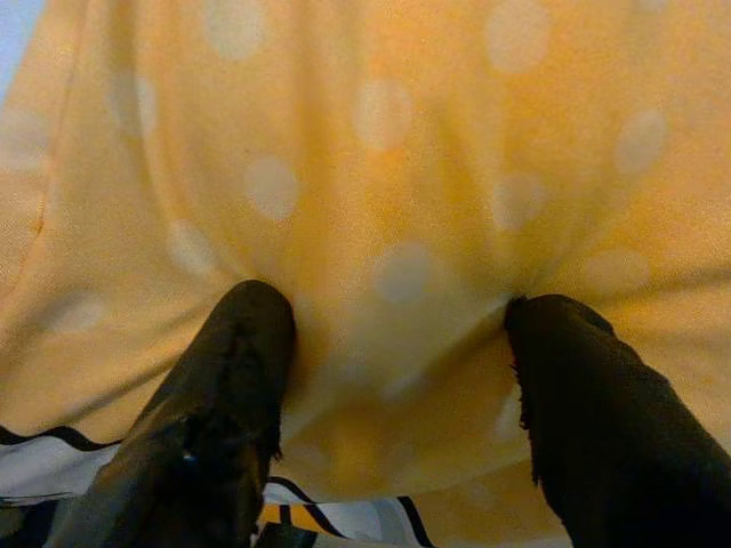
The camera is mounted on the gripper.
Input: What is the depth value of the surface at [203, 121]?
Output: Depth: 8.0 centimetres.
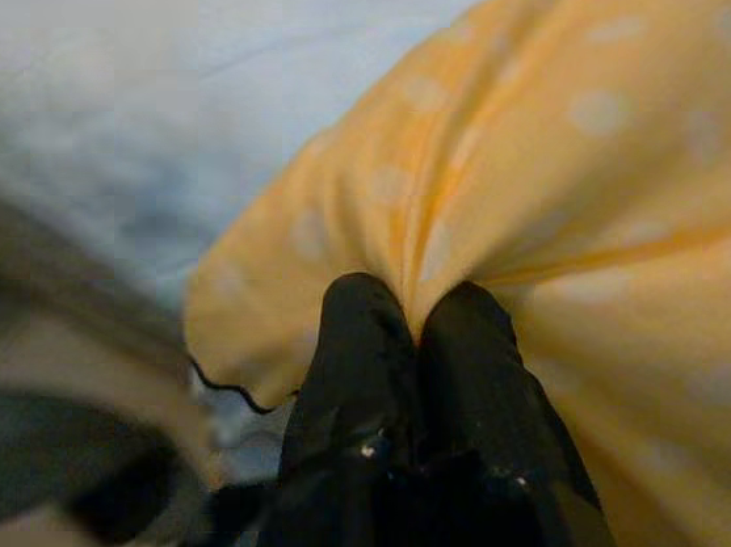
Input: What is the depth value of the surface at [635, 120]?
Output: Depth: 9.2 centimetres.
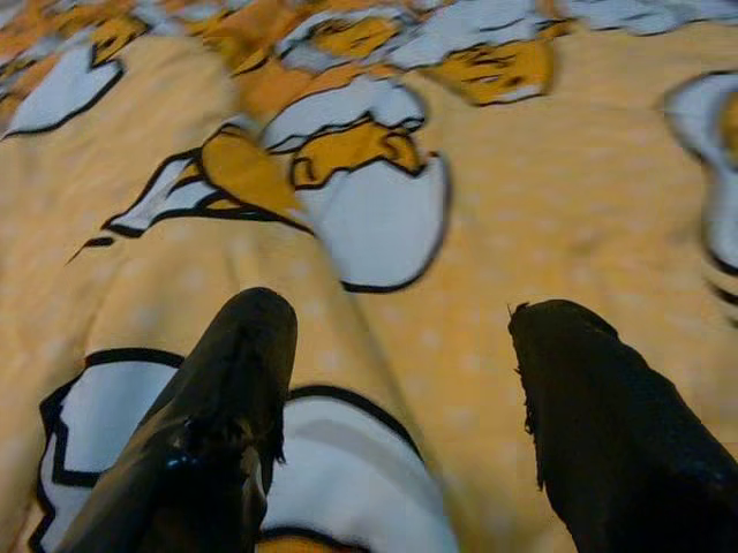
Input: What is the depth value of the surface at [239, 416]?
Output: Depth: 6.4 centimetres.
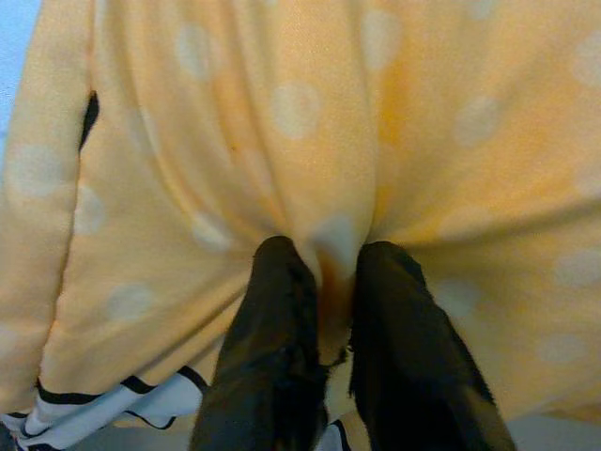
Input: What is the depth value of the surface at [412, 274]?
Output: Depth: 7.3 centimetres.
